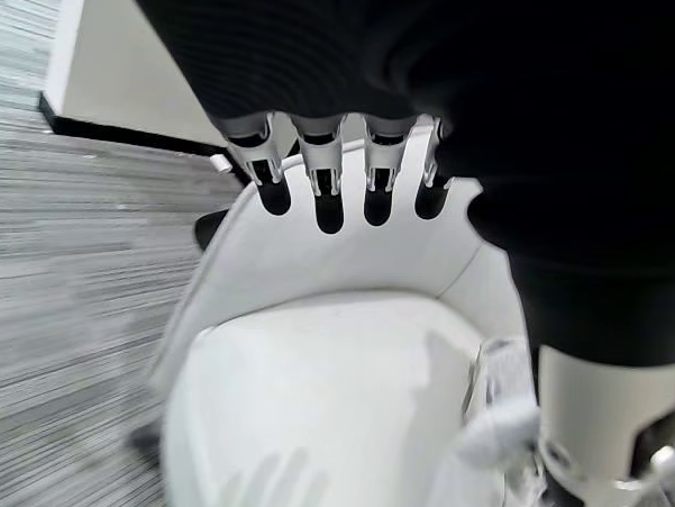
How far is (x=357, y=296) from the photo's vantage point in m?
0.549

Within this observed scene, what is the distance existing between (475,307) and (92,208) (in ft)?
3.740

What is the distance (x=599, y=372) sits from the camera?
0.218ft

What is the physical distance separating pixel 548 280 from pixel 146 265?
1161 mm

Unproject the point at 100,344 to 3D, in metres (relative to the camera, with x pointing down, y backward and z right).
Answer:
(0.205, -0.791, -0.530)

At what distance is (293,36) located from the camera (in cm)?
6.3

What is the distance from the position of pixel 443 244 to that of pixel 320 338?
24.6 cm

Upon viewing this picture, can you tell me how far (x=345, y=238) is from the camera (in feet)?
1.584

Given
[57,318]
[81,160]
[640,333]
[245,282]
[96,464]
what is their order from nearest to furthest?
[640,333]
[245,282]
[96,464]
[57,318]
[81,160]

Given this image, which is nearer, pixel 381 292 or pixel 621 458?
pixel 621 458

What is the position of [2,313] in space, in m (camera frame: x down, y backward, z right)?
(0.124, -0.731, -0.690)

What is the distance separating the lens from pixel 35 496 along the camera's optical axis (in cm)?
54.8

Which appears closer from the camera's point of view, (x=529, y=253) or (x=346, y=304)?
(x=529, y=253)

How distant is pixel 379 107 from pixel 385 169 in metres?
0.079

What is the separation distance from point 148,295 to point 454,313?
812 millimetres

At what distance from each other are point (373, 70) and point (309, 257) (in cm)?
41.3

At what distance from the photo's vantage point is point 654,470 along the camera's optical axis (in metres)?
0.069

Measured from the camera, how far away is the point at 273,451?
0.341 m

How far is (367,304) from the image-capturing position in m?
0.542

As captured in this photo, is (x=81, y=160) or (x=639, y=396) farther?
(x=81, y=160)

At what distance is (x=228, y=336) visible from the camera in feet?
1.414

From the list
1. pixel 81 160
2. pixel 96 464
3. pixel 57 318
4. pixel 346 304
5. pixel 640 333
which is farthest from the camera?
pixel 81 160

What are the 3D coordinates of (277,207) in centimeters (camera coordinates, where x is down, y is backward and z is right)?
(-2.3, -17.9, -3.0)
